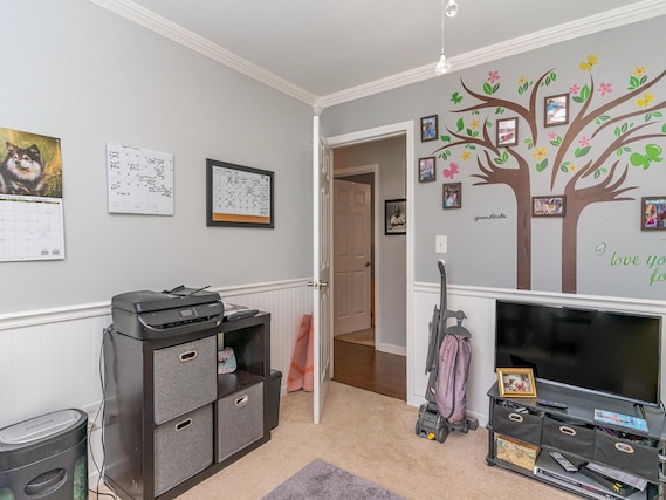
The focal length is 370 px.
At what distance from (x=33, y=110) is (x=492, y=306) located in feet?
9.06

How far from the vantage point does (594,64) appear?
2159 mm

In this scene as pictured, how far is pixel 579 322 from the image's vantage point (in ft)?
6.60

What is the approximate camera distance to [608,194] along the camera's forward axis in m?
2.13

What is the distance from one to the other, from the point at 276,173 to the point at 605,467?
2672 millimetres

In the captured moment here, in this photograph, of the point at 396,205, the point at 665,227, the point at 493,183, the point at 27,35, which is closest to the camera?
the point at 27,35

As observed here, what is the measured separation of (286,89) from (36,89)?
1737 millimetres

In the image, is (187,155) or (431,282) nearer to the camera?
(187,155)

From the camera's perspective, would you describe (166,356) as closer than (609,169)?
Yes

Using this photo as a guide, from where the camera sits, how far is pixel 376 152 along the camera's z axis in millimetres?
4322

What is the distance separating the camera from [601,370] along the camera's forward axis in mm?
1959

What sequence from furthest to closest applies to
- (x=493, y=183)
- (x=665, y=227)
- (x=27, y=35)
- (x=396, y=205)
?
(x=396, y=205), (x=493, y=183), (x=665, y=227), (x=27, y=35)

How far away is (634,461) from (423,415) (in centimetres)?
108

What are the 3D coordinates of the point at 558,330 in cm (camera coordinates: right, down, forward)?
(125, 45, 207)

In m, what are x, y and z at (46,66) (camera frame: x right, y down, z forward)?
(-1.34, -0.86, 1.68)

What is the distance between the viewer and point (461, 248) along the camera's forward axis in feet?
8.52

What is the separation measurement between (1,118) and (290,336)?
2.27 m

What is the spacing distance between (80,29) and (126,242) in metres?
1.07

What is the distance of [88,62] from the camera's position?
1815mm

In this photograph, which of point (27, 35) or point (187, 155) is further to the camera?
point (187, 155)

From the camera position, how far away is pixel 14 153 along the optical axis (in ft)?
5.19

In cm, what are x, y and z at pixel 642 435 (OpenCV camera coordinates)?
(137, 82, 166)

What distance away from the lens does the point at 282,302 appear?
2.99 m
